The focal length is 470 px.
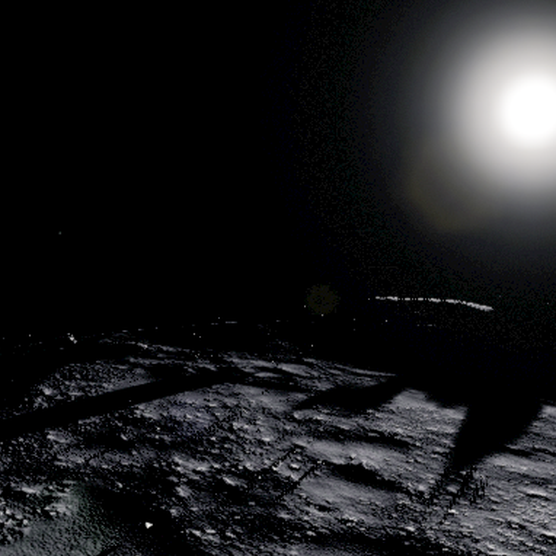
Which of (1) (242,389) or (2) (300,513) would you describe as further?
(1) (242,389)

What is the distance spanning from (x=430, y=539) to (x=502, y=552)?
436 millimetres

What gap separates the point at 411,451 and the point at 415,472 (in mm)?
527

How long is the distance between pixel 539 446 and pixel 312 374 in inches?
146

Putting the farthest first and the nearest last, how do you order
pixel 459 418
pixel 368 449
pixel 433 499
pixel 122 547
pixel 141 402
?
1. pixel 459 418
2. pixel 141 402
3. pixel 368 449
4. pixel 433 499
5. pixel 122 547

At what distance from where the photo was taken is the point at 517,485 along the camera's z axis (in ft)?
12.9

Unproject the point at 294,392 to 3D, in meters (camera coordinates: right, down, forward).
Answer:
(0.24, 1.73, 6.62)

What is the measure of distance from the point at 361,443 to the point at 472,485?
1.17 m

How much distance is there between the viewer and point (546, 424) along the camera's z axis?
19.6 feet

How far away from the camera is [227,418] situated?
5.15m

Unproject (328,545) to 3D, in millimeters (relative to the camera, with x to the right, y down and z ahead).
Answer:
(316, 1689, 2691)

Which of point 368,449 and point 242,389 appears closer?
point 368,449

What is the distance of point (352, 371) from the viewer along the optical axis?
8500 millimetres

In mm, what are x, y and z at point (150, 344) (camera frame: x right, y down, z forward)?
(-2794, 1543, 9993)

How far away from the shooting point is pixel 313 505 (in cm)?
325

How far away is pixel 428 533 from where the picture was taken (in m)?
2.94

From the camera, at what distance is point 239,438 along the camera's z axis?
14.8 ft

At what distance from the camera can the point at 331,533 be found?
284cm

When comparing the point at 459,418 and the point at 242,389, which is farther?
the point at 242,389

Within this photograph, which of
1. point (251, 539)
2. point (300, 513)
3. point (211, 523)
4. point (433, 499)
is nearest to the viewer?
point (251, 539)

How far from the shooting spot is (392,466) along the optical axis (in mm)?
4122

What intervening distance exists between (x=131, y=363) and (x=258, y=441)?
3954 mm

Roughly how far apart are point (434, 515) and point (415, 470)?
858 mm
